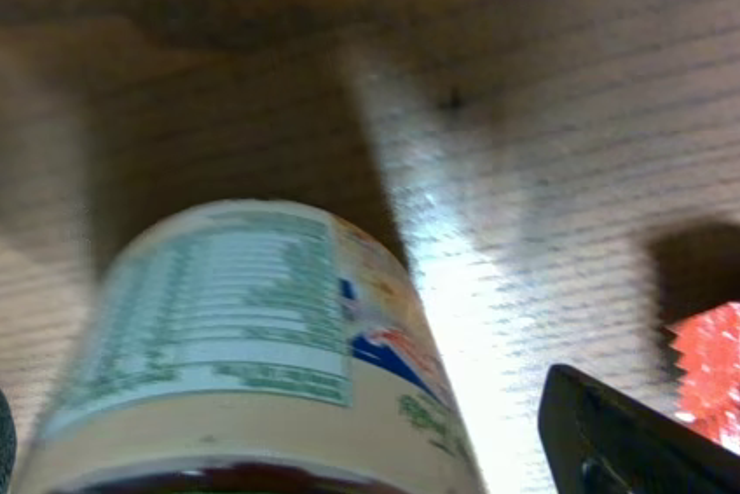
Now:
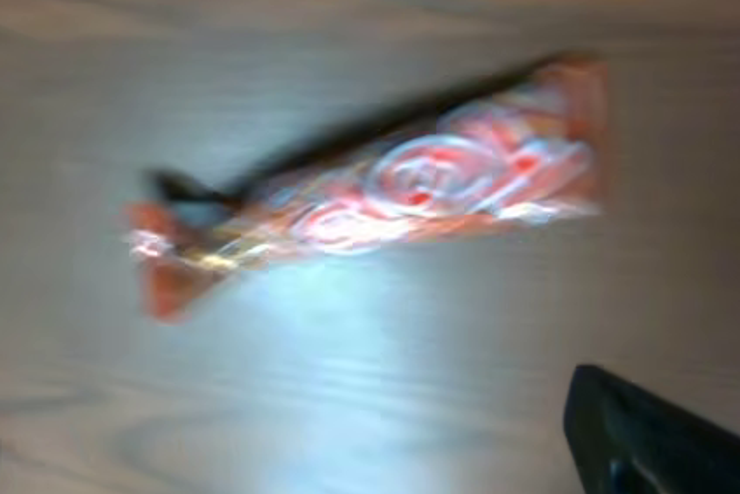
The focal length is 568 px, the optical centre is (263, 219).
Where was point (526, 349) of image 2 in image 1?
out of view
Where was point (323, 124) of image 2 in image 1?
out of view
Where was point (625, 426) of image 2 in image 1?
on the gripper
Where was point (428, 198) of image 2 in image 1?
out of view
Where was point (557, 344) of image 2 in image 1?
out of view
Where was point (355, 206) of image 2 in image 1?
out of view
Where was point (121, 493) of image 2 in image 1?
out of view
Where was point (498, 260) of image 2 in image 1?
out of view
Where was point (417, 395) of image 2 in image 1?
out of view
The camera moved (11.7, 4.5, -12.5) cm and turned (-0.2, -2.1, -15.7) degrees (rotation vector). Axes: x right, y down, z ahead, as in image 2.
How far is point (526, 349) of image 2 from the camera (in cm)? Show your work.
Same point in image 1: out of view, so can't triangulate
Depth ≈ 23.4 cm
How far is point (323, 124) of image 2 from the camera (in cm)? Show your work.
Same point in image 1: out of view, so can't triangulate
Depth ≈ 20.6 cm
